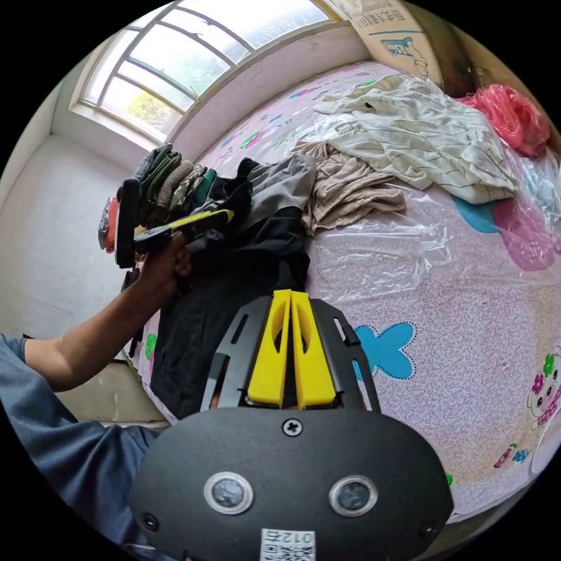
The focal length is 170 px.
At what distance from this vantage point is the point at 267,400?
0.183 feet

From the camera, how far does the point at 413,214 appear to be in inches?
10.38

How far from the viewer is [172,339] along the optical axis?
580 mm

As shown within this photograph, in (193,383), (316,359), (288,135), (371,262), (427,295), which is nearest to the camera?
(316,359)

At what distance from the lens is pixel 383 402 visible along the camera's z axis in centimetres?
19.6

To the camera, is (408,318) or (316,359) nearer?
(316,359)

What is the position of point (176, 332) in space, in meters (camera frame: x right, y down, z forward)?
(-0.390, 0.187, 0.574)

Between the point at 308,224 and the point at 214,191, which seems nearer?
the point at 308,224

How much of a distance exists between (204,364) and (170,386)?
0.26 metres

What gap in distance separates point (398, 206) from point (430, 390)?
324mm

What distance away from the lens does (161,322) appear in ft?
2.24

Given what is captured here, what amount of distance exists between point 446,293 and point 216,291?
1.700 ft

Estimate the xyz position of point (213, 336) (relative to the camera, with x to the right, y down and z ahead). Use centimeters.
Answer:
(-18.1, 14.7, 43.3)

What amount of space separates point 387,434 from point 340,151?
557mm

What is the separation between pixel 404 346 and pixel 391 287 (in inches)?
3.82

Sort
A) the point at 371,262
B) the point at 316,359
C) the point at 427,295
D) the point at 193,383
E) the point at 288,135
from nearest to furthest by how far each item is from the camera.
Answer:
the point at 316,359 → the point at 427,295 → the point at 371,262 → the point at 193,383 → the point at 288,135

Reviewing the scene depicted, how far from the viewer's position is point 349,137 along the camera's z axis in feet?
1.23

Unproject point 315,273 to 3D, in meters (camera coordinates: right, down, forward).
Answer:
(0.070, -0.014, 0.348)

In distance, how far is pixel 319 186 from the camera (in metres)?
0.38

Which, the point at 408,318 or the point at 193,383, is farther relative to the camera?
the point at 193,383

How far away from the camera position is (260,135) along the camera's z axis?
915 millimetres

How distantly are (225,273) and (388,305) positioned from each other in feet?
1.29

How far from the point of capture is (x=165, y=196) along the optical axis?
0.73 meters
